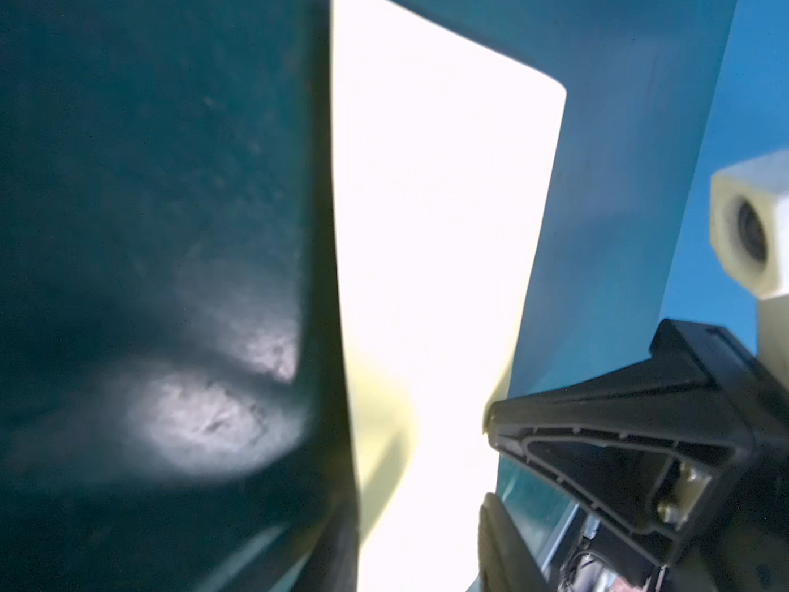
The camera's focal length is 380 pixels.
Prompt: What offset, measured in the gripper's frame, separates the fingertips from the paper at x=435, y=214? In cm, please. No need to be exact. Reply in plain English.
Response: Using the gripper's own axes, the move from the fingertips to the paper at x=435, y=214 is 0 centimetres to the right, 6 centimetres up and 3 centimetres forward.

